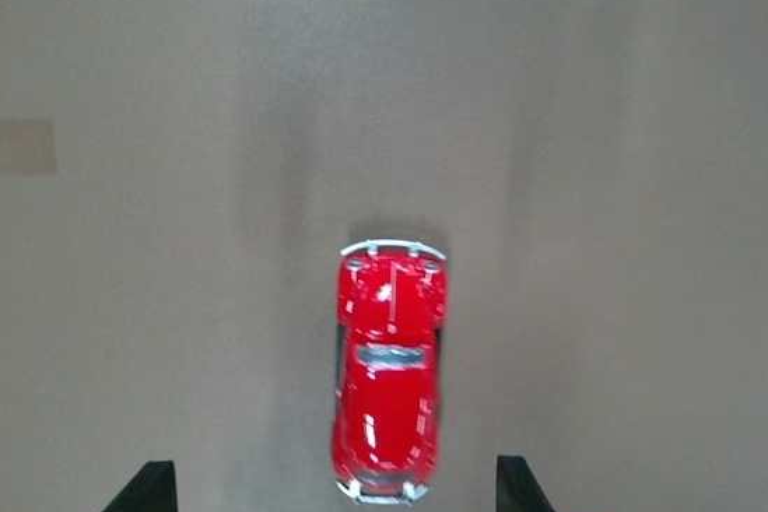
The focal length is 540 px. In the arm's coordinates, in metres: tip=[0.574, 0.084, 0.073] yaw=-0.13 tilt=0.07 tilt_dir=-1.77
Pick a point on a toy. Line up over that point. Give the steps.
Toy: at (389, 371)
Spot straight below the gripper: (348, 399)
Error right in the picture ~ 0.016 m
Error up in the picture ~ 0.013 m
Picture right, in the arm's axes = (cos(yaw), sin(yaw)) = (cos(-0.13), sin(-0.13)) = (0.992, -0.130)
Picture up, in the arm's axes = (-sin(yaw), cos(yaw)) = (0.130, 0.992)
Move = error right * picture right + error up * picture up = 0.016 * (0.992, -0.130) + 0.013 * (0.130, 0.992) = (0.018, 0.011) m
Goal = tip + move = (0.574, 0.084) + (0.018, 0.011) = (0.592, 0.095) m
Length of the move = sqrt(0.018**2 + 0.011**2) = 0.021 m
Lined up already (within 0.02 m)? 0.021 >= 0.02, so no
